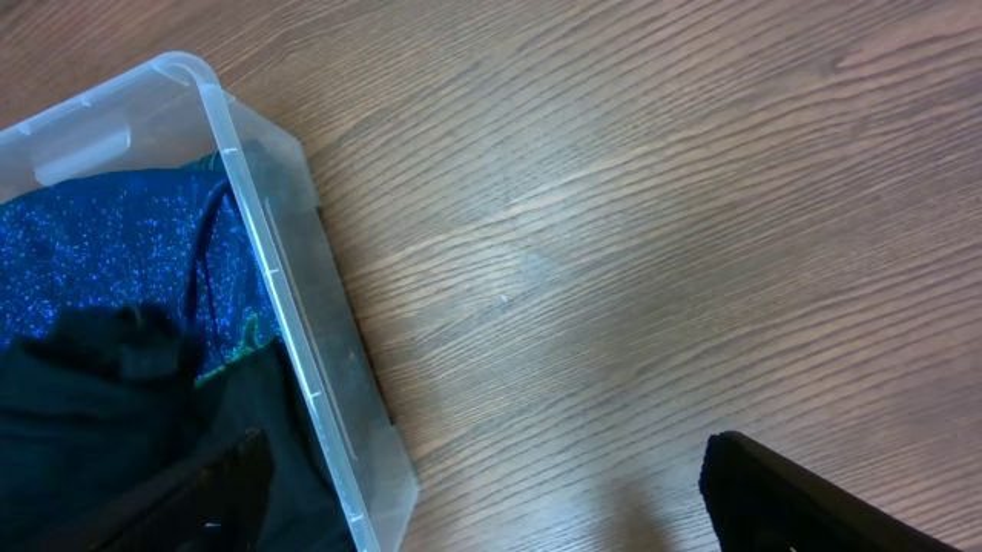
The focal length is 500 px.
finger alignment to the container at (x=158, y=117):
left by 24.2cm, up by 2.6cm
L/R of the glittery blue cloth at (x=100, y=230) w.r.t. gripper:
left
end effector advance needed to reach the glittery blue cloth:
24.9cm
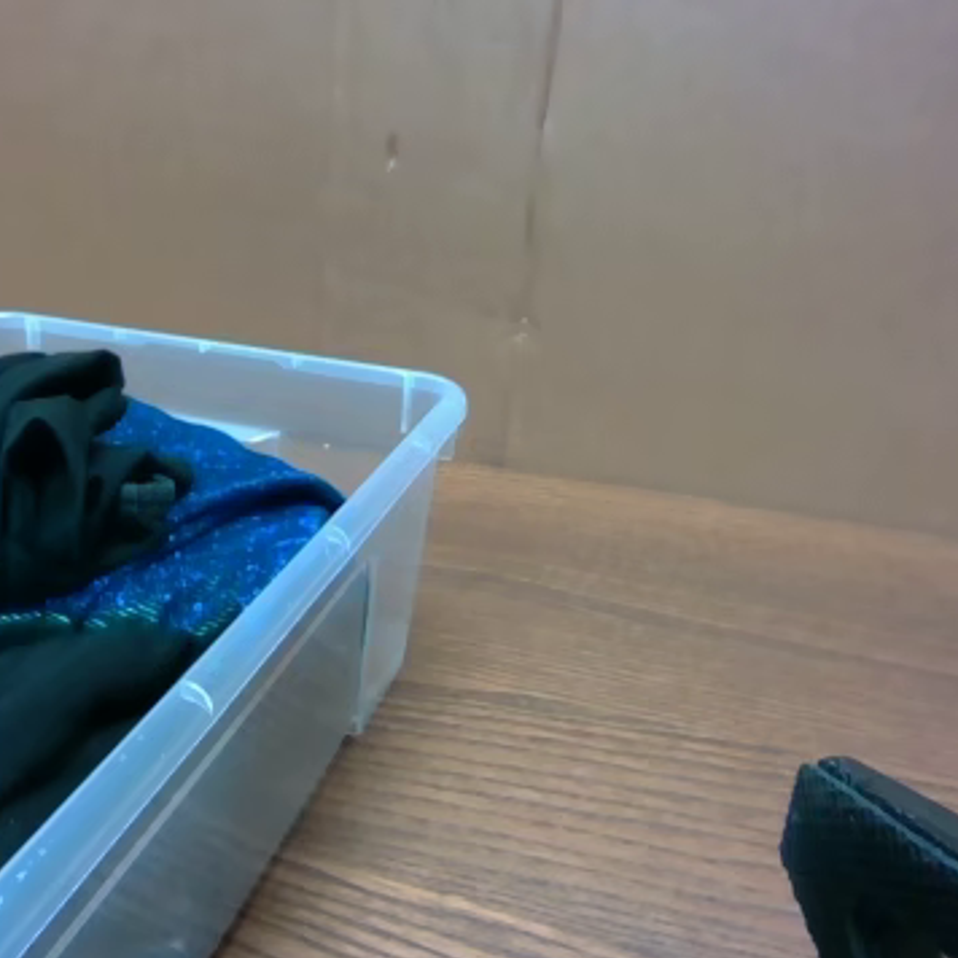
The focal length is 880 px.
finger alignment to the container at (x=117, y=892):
left by 5.6cm, down by 8.2cm
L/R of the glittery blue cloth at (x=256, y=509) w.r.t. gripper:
left
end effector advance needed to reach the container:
5.7cm
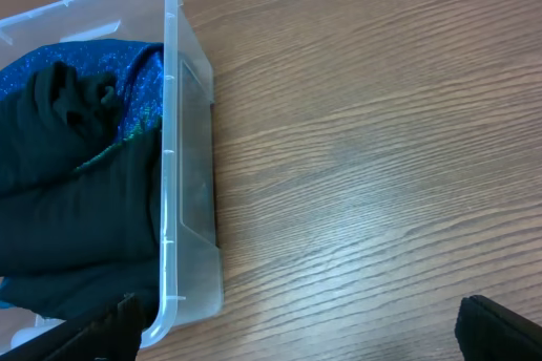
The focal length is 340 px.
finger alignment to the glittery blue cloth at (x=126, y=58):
left by 19.1cm, up by 4.7cm
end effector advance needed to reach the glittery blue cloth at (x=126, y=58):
32.1cm
